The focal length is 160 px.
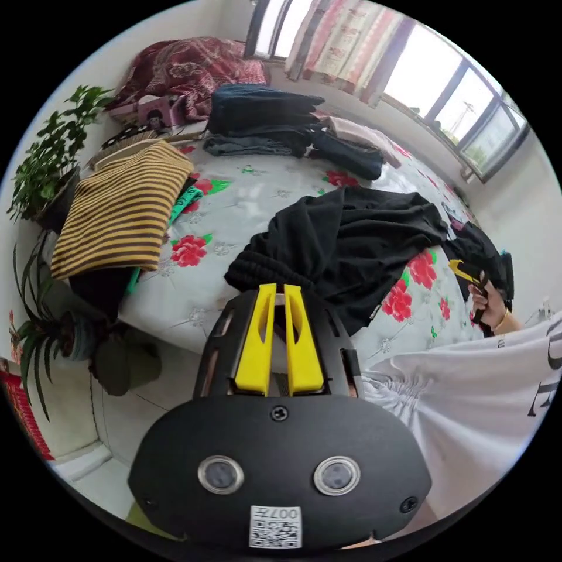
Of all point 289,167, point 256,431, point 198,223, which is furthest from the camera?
point 289,167

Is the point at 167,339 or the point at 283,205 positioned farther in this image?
the point at 283,205

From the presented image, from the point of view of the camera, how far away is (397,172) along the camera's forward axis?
0.656 meters

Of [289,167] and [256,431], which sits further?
[289,167]

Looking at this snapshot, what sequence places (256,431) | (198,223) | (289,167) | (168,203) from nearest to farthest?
(256,431) → (168,203) → (198,223) → (289,167)

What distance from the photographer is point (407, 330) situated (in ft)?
1.015

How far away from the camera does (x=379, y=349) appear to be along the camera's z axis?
28.4cm

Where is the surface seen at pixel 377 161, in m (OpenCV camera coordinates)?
(0.320, -0.415, 0.403)

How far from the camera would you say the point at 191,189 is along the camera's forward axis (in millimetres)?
314

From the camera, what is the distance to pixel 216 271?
0.964 feet

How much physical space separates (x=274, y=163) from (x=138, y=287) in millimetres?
513

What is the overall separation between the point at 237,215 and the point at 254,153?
305mm

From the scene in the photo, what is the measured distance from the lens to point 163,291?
0.851 feet

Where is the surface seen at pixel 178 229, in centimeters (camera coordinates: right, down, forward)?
(-23.4, -12.3, 31.3)

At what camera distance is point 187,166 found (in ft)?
0.876

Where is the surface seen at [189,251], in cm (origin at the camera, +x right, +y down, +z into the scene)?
(-19.0, -6.8, 30.0)

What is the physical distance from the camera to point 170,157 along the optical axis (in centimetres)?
24.6

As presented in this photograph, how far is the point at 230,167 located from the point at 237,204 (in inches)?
6.88

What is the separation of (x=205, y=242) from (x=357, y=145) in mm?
556

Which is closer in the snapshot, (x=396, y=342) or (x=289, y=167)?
(x=396, y=342)

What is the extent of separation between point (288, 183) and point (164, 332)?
0.476 meters

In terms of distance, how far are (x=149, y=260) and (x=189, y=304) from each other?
10.1 centimetres

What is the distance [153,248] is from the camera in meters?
0.207
